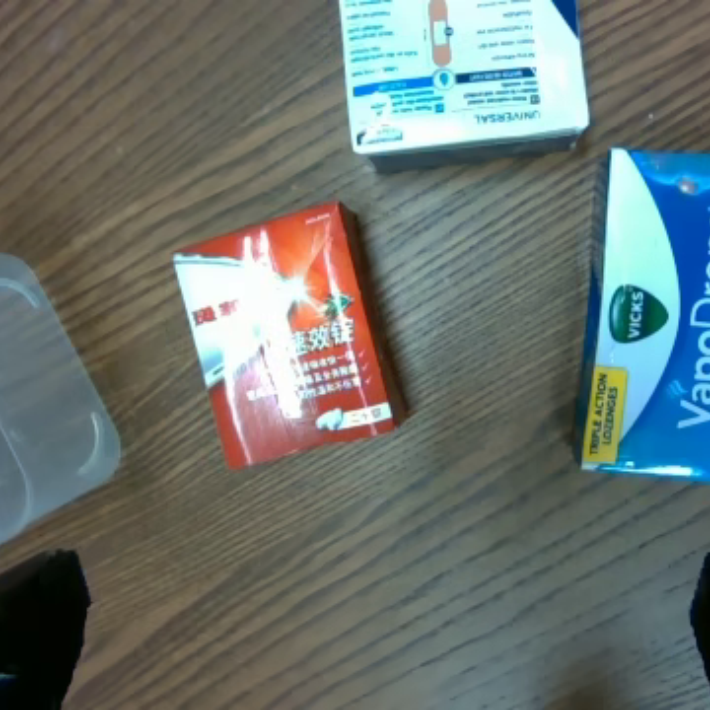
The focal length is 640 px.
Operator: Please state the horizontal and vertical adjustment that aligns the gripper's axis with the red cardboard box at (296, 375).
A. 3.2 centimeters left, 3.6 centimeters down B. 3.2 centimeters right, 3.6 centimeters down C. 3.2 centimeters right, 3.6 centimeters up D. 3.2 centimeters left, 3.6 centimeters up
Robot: A
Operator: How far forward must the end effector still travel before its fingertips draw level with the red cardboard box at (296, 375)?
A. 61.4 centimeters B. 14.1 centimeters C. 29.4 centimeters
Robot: B
